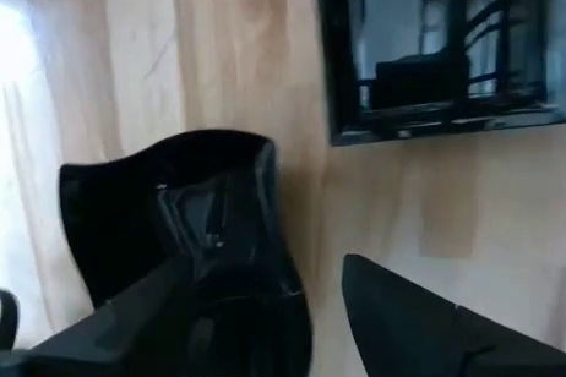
In the left-right direction, the wavy-edged black mini plate at (210, 192) is displaced from the claw by 0.8 inches to the left.
In the camera picture, the vertical way to aim at the wavy-edged black mini plate at (210, 192) is up.
From the fingertips, the distance to the square mini plate at (445, 56) comes to 3.1 inches.
Ignoring sideways offset, the wavy-edged black mini plate at (210, 192) is ahead of the fingertips along the tool axis by 1.1 inches.
